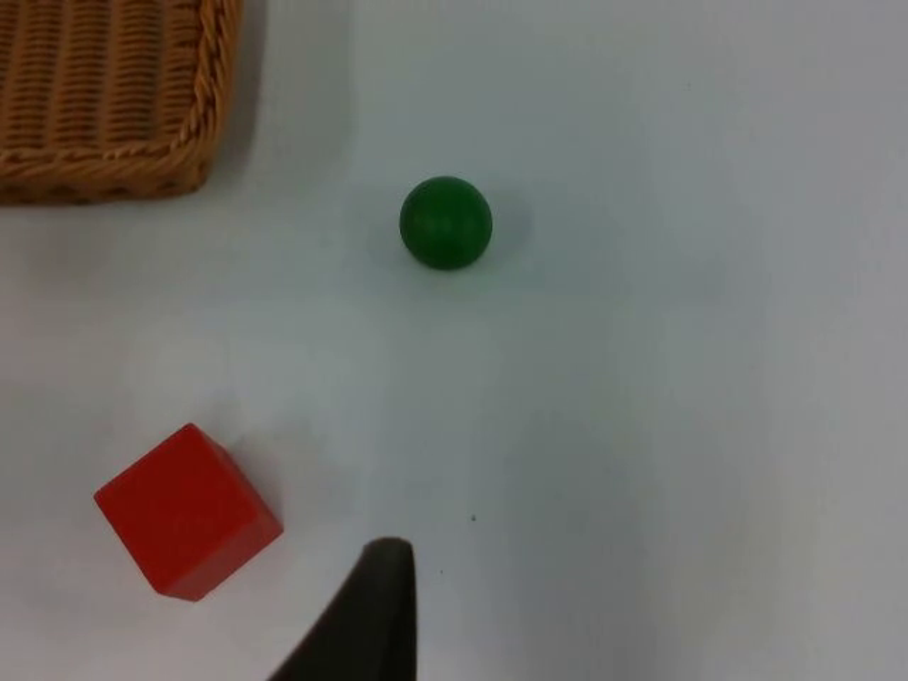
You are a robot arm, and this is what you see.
gripper aperture needed for the green ball?
(1) 1.7 inches (2) 0.4 inches (3) 0.8 inches
(1) 1.7 inches

I'm trying to figure out if the green ball or the red cube is closer to the camera. Which?
(1) the green ball (2) the red cube
(2) the red cube

